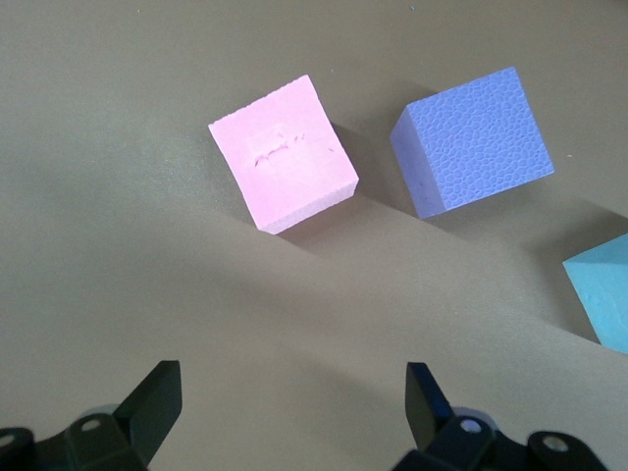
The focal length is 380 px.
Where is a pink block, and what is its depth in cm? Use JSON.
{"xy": [287, 157], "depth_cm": 20.0}
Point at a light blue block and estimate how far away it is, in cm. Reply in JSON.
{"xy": [467, 142], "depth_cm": 19.6}
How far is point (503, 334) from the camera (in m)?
0.251
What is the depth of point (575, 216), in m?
0.251
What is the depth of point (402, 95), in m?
0.258
